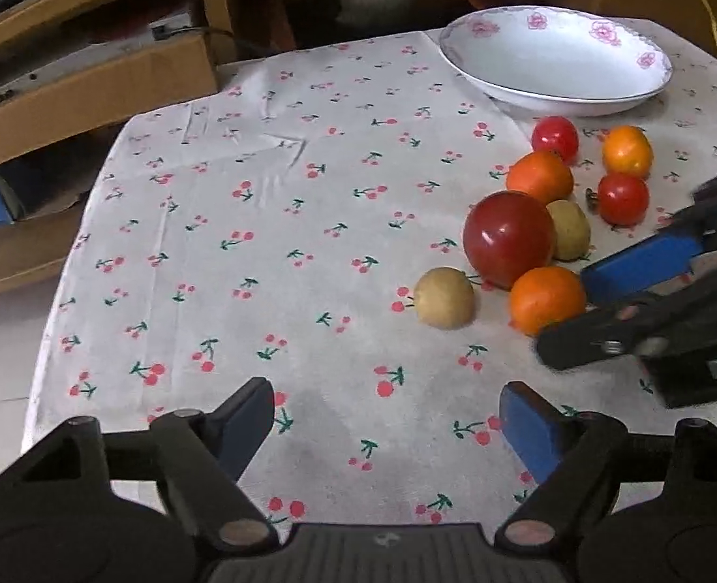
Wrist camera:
[INFO] point (223, 155) observed depth: 31.6 cm
[INFO] white flowered bowl position in the image: (555, 67)
[INFO] point (169, 544) to point (432, 331) dist: 16.1 cm
[INFO] the cherry-print tablecloth at (265, 227) range from camera: 26.2 cm
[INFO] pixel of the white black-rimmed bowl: No white black-rimmed bowl in this image
